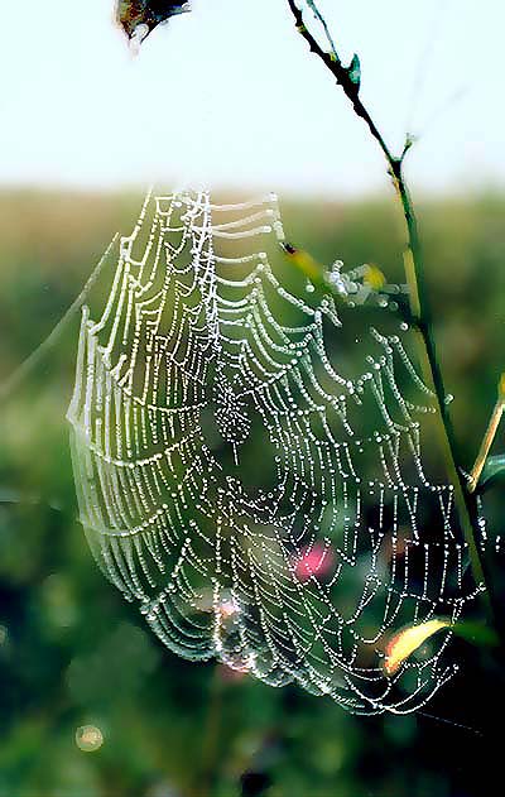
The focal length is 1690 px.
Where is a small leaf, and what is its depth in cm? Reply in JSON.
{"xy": [409, 643], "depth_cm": 71.2}
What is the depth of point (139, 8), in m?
0.65
